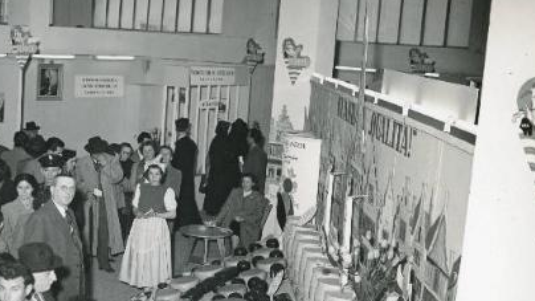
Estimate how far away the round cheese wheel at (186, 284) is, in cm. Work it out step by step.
Opposite edges: (169, 287), (199, 280)
Physical span ~ 31.1 cm
Span in pixels = sqrt((199 - 169)**2 + (287 - 280)**2) = 31 px
Focal length ~ 910 px
Depth = focal length * physical span / span in pixels = 910 * 31.1 / 31 = 912.9 cm
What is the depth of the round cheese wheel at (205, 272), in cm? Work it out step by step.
Opposite edges: (194, 276), (219, 265)
Physical span ~ 28.7 cm
Span in pixels = sqrt((219 - 194)**2 + (276 - 265)**2) = 27 px
Depth = focal length * physical span / span in pixels = 910 * 28.7 / 27 = 967.3 cm
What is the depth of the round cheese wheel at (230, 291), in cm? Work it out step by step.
Opposite edges: (217, 290), (246, 290)
Physical span ~ 29.2 cm
Span in pixels = 246 - 217 = 29 px
Depth = focal length * physical span / span in pixels = 910 * 29.2 / 29 = 916.3 cm
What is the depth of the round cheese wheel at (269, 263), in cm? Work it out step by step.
Opposite edges: (257, 268), (283, 258)
Physical span ~ 30.2 cm
Span in pixels = sqrt((283 - 257)**2 + (268 - 258)**2) = 28 px
Depth = focal length * physical span / span in pixels = 910 * 30.2 / 28 = 981.5 cm
